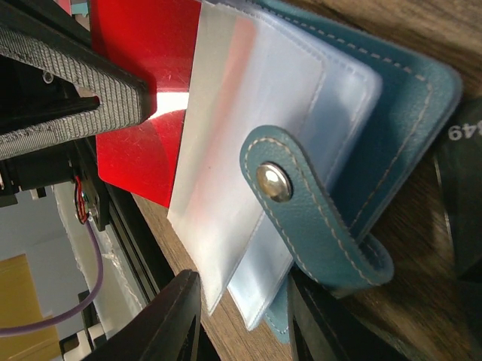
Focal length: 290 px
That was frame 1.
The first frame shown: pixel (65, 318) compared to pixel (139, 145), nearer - Pixel (139, 145).
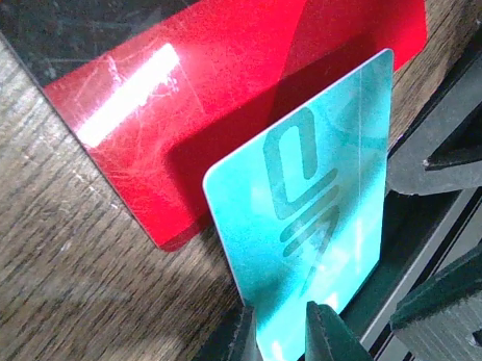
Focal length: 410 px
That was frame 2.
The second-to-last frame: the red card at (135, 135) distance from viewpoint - 11.3 cm.
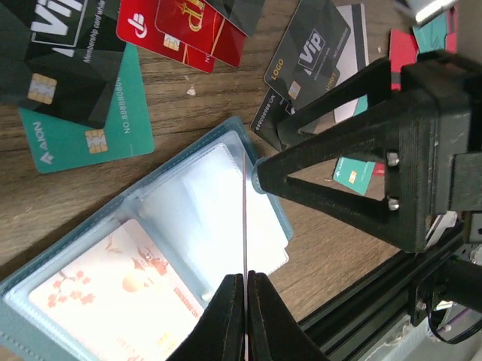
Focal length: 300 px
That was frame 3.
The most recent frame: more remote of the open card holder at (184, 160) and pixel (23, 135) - The open card holder at (184, 160).
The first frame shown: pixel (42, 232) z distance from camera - 332.7 cm.
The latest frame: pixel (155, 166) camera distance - 16.0 cm.
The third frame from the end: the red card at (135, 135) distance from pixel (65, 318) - 26.5 cm.
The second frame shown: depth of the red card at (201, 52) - 6.9 cm.
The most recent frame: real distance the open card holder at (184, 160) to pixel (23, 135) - 7.2 cm.
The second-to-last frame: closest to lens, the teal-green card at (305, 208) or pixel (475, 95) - The teal-green card at (305, 208).
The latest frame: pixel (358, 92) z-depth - 17.9 cm.
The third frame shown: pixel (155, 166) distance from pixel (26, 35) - 7.7 cm.
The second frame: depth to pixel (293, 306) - 10.8 cm.
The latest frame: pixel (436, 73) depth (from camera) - 12.1 cm.
